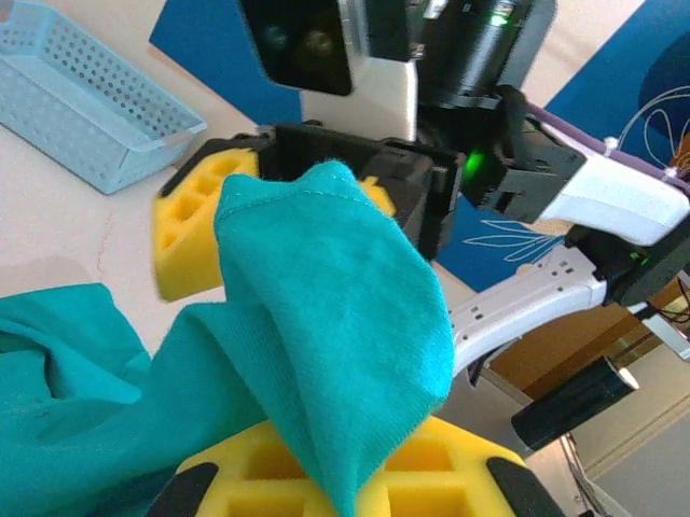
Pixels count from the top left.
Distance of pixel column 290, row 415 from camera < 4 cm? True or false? False
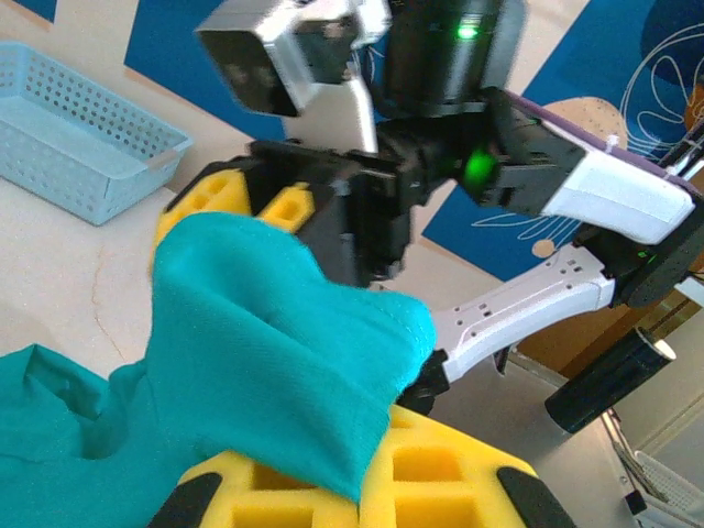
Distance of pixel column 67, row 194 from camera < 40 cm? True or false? False
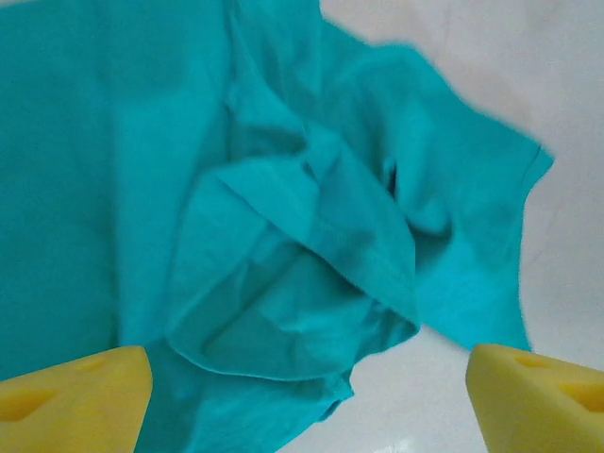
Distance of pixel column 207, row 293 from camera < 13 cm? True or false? False
